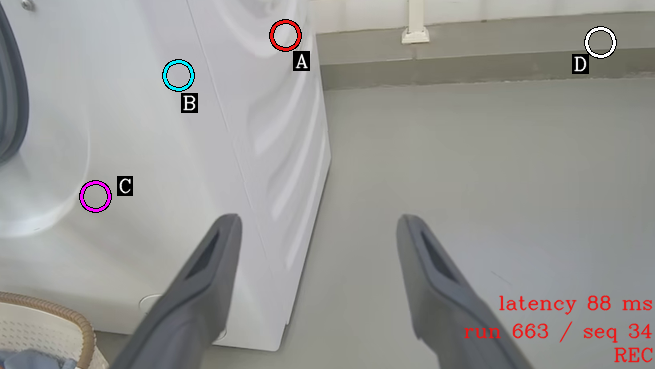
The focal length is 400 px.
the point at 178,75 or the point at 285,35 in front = point at 178,75
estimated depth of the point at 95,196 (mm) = 322
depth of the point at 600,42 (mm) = 853
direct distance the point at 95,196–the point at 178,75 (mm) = 149
